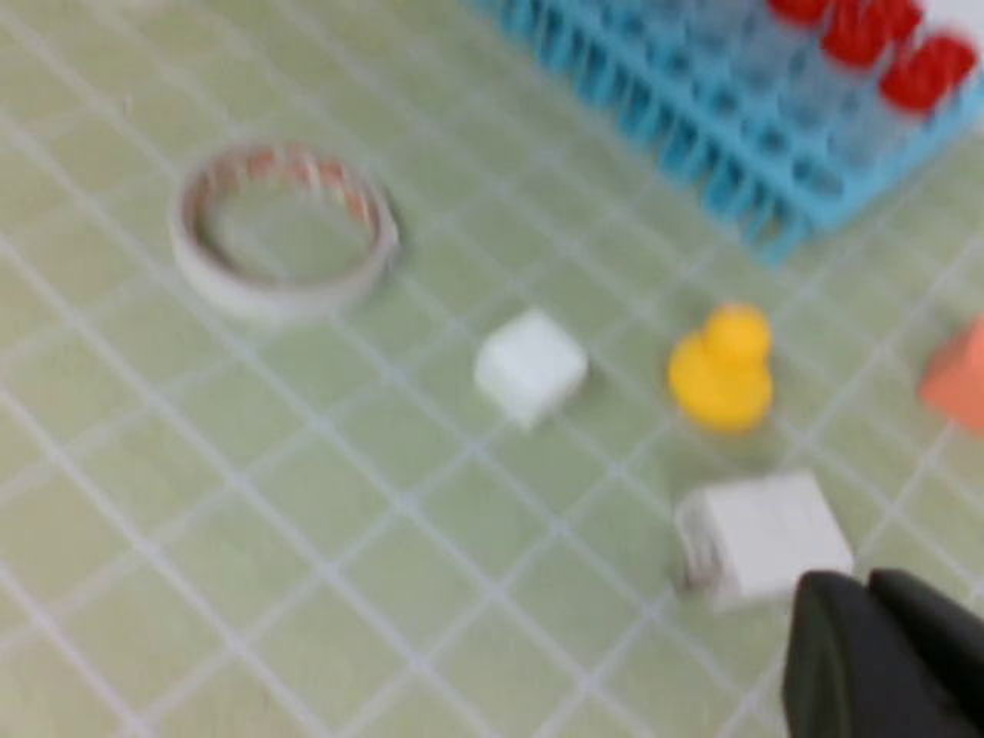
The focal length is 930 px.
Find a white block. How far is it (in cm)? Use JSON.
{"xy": [760, 532], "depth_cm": 36.3}
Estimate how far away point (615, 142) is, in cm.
51.7
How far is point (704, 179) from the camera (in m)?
0.514
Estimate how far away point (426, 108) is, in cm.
49.7
